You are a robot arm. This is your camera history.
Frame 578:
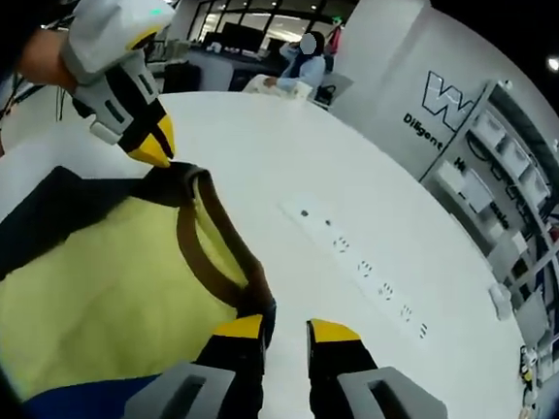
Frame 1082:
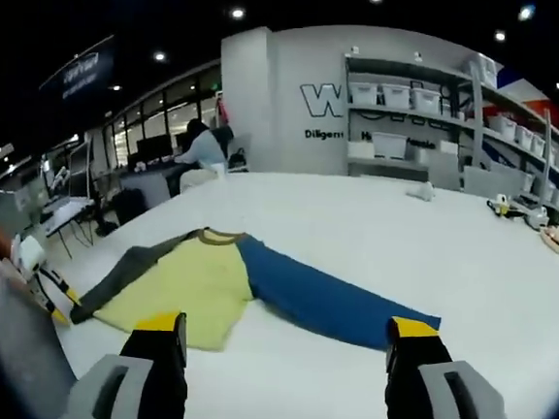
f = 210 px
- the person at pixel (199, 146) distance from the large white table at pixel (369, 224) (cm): 205.6
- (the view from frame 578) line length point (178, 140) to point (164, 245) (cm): 19.7
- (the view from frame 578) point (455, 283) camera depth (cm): 28.6
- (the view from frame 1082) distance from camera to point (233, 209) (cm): 68.3
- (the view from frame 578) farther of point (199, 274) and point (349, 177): point (349, 177)
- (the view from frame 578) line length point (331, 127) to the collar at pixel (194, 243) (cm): 58.5
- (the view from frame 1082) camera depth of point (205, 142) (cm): 209.4
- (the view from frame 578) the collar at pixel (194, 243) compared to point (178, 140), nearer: collar at pixel (194, 243)
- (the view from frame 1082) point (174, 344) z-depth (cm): 6.8
